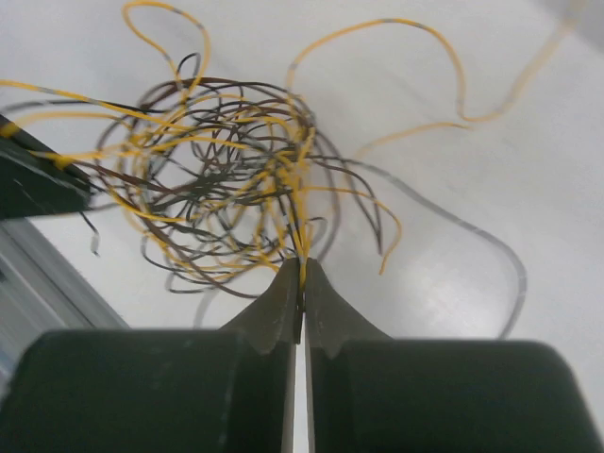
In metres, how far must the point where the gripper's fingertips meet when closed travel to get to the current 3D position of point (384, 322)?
0.112

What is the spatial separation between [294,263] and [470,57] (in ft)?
0.625

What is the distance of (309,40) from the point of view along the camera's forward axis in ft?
0.845

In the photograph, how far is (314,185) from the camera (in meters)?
0.252

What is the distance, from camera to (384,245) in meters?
0.241

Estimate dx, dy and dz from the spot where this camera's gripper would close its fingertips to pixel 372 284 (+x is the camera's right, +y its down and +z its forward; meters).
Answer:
(0.047, 0.017, 0.092)

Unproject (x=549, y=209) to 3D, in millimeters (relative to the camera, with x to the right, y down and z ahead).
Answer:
(150, -14, 222)

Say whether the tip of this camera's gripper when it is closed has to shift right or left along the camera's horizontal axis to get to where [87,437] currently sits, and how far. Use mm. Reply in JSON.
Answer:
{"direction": "left", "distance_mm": 16}

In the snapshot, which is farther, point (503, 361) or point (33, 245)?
point (33, 245)

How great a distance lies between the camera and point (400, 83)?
243 millimetres

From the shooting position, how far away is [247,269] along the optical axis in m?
0.259

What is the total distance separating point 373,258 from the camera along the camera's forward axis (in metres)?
0.242

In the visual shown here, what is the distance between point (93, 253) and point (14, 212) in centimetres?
15.7

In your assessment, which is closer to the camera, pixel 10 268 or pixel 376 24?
pixel 376 24

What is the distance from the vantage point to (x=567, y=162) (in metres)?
0.221

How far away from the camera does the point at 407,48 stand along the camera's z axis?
0.243m

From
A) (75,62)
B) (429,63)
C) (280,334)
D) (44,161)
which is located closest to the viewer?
(280,334)

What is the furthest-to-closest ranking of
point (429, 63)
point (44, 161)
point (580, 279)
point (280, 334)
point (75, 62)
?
point (75, 62)
point (429, 63)
point (580, 279)
point (44, 161)
point (280, 334)

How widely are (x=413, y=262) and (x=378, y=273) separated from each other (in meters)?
0.023

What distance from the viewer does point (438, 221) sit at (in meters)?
0.234

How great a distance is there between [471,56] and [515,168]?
0.078 m

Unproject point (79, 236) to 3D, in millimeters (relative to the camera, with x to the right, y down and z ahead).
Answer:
(-178, 4, 291)

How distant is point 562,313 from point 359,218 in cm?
13.4

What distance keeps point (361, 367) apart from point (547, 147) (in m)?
0.248

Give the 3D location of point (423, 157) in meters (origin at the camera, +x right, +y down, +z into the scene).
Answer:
(0.078, -0.048, 0.238)

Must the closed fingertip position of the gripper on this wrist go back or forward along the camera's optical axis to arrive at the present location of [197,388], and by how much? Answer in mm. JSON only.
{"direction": "back", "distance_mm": 118}

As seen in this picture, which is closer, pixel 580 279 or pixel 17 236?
pixel 580 279
